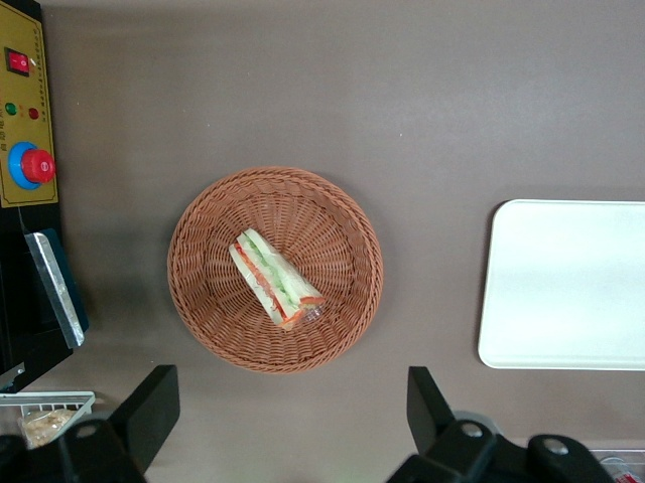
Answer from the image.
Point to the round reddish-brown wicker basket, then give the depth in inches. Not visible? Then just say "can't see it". x=201, y=242, 21.7 inches
